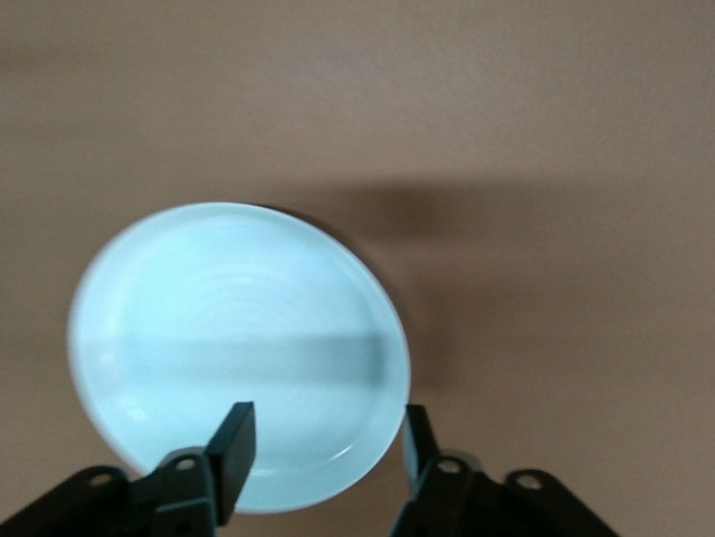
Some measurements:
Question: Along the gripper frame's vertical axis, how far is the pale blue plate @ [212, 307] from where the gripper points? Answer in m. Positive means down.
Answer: -0.030

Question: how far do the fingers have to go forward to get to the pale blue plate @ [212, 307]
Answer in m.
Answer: 0.082

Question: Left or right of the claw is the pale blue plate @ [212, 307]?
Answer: left

